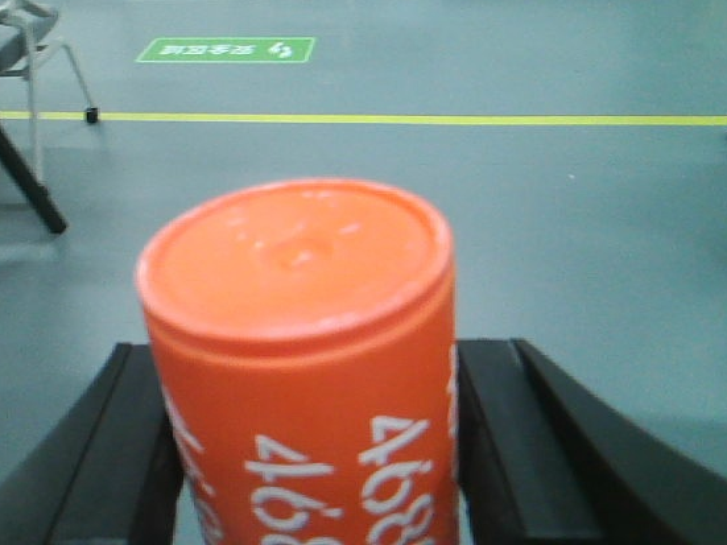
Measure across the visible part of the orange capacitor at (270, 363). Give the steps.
Physical size ≈ 4.0 cm
Endpoints: (157, 365), (454, 361)
Size in pixels = √((454 - 157)² + (365 - 361)²) = 297 px
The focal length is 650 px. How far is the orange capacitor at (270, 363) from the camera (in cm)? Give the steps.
Distance = focal length × physical size / size in pixels = 650 × 4.0 / 297 = 8.8 cm
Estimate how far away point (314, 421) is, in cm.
8.5
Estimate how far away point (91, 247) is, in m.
1.776
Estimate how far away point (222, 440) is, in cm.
8.9
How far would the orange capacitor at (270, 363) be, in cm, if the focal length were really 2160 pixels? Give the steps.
Distance = focal length × physical size / size in pixels = 2160 × 4.0 / 297 = 29.1 cm
